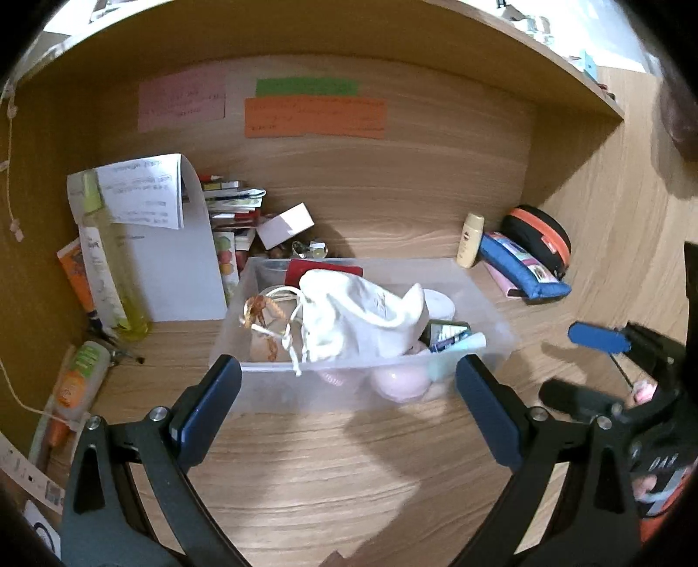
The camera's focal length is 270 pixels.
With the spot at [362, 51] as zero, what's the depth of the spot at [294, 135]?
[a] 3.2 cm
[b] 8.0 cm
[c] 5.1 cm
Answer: [b]
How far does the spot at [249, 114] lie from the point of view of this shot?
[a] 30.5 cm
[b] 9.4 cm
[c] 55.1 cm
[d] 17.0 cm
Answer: [a]
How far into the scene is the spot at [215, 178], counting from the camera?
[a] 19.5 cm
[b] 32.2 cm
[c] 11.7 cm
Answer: [b]
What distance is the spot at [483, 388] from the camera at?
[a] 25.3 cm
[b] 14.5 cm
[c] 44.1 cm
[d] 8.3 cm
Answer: [d]
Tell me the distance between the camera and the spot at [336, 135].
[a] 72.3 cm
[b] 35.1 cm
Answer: [b]
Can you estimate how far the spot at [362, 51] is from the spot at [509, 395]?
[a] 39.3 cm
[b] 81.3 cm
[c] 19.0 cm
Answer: [a]
